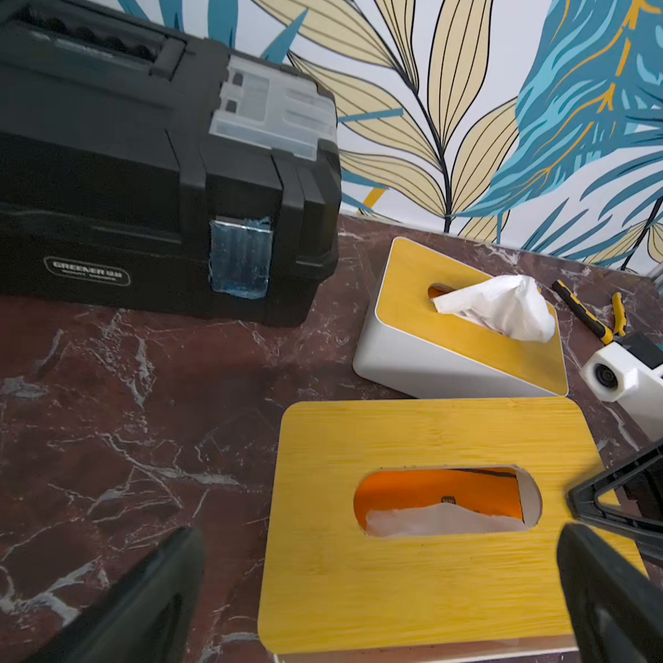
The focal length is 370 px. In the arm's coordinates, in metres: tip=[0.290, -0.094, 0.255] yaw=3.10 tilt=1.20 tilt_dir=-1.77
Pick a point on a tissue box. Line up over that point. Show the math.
Tissue box: pixel (426, 353)
Where the gripper would land: (288, 599)
Gap right in the image ~ 0.108 m
Gap up in the image ~ 0.192 m
Image right, in the arm's axes = (cos(yaw), sin(yaw)) = (cos(3.10), sin(3.10)) = (-0.999, 0.042)
Image up, in the arm's axes = (-sin(yaw), cos(yaw)) = (-0.042, -0.999)
Move = gap right * image right + gap up * image up = 0.108 * (-0.999, 0.042) + 0.192 * (-0.042, -0.999) = (-0.116, -0.187) m
New position = tip + move = (0.290, -0.094) + (-0.116, -0.187) = (0.174, -0.281) m
Length of the move = sqrt((-0.116)**2 + (-0.187)**2) = 0.220 m
Lined up to begin with (within 0.02 m)? 0.220 >= 0.02, so no
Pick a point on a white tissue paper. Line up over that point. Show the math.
White tissue paper: pixel (504, 302)
Where the gripper would land: (288, 599)
Gap right in the image ~ 0.167 m
Gap up in the image ~ 0.226 m
Image right, in the arm's axes = (cos(yaw), sin(yaw)) = (cos(3.10), sin(3.10)) = (-0.999, 0.042)
Image up, in the arm's axes = (-sin(yaw), cos(yaw)) = (-0.042, -0.999)
Move = gap right * image right + gap up * image up = 0.167 * (-0.999, 0.042) + 0.226 * (-0.042, -0.999) = (-0.176, -0.219) m
New position = tip + move = (0.290, -0.094) + (-0.176, -0.219) = (0.114, -0.313) m
Length of the move = sqrt((-0.176)**2 + (-0.219)**2) = 0.281 m
Lined up to begin with (within 0.02 m)? 0.281 >= 0.02, so no
